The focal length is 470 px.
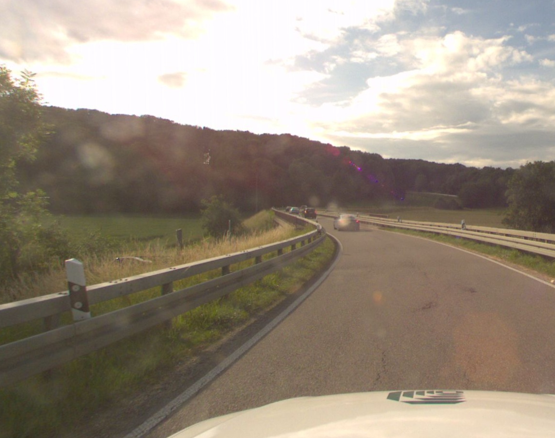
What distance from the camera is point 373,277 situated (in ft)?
37.8

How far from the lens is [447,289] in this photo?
8.92 m

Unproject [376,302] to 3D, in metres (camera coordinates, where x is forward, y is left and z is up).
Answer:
(8.23, -1.80, -1.48)

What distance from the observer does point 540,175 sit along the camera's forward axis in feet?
159

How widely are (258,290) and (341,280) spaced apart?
2.51 metres

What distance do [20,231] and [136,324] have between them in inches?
396

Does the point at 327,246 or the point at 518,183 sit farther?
the point at 518,183

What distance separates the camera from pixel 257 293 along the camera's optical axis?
9.48m

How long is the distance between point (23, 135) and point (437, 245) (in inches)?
624

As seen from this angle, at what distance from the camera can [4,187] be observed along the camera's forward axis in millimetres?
11941

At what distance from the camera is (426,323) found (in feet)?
21.2

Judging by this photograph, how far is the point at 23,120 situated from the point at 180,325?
24.7ft

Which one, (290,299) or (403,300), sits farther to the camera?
(290,299)

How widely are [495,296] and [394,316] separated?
2211 mm

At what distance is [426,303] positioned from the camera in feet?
25.4

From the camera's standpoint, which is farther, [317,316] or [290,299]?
[290,299]

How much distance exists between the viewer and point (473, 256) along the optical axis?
15.0m

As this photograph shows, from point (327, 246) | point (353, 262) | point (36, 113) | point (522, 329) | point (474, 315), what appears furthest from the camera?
point (327, 246)

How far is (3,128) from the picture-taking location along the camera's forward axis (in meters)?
11.8

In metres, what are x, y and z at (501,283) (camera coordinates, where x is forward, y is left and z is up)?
(8.91, -4.64, -1.35)

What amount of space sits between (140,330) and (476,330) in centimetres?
390

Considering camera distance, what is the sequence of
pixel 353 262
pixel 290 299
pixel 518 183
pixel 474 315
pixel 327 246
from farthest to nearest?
1. pixel 518 183
2. pixel 327 246
3. pixel 353 262
4. pixel 290 299
5. pixel 474 315

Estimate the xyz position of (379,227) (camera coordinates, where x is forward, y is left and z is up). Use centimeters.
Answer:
(4312, -969, -79)
